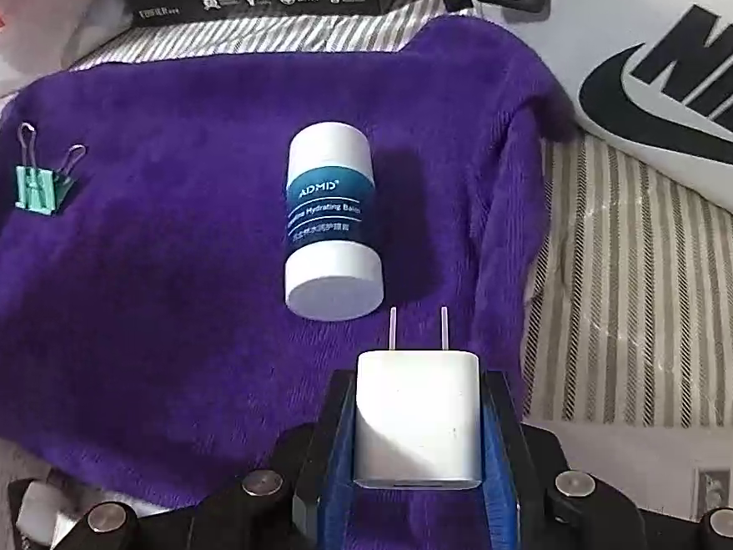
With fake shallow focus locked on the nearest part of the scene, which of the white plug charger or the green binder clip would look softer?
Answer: the green binder clip
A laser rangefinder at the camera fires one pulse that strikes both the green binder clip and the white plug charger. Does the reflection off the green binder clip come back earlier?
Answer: no
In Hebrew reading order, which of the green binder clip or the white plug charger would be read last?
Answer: the green binder clip
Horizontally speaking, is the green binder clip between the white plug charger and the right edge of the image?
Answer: no
